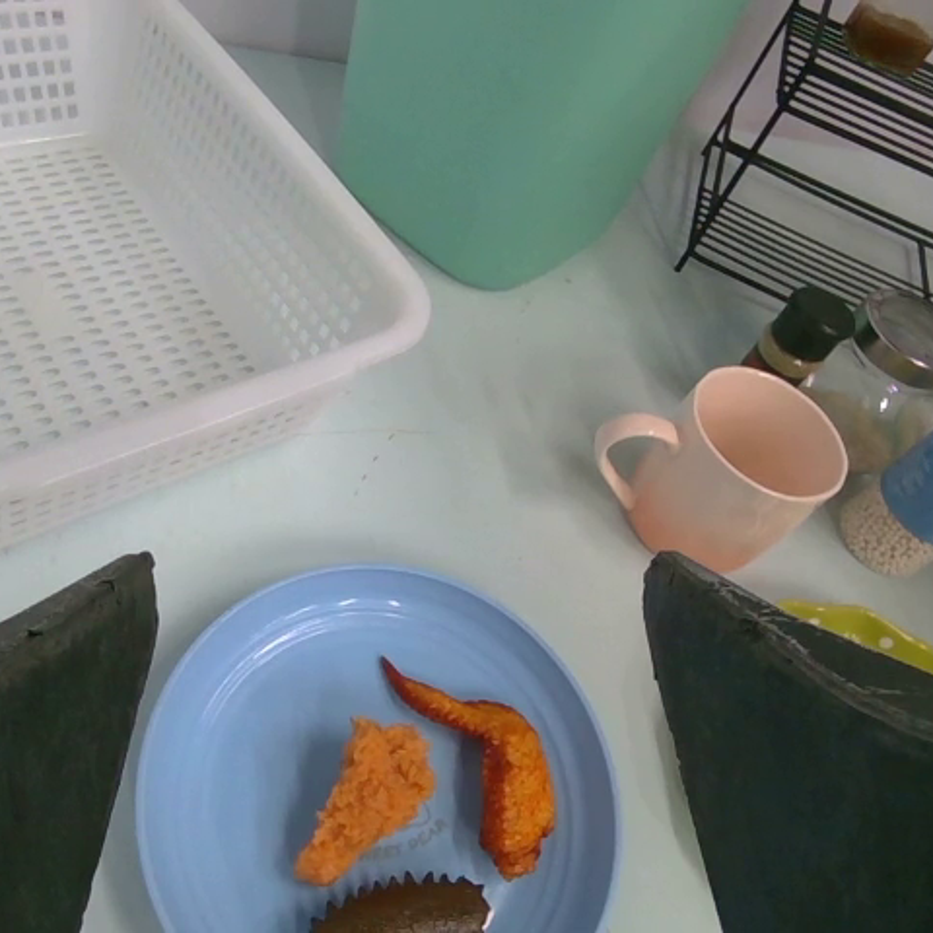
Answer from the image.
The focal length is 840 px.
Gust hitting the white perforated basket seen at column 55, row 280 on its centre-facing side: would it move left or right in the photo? Left.
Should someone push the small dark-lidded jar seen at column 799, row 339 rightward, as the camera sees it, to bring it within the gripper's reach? No.
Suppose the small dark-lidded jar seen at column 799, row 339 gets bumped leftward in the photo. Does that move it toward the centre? Yes.
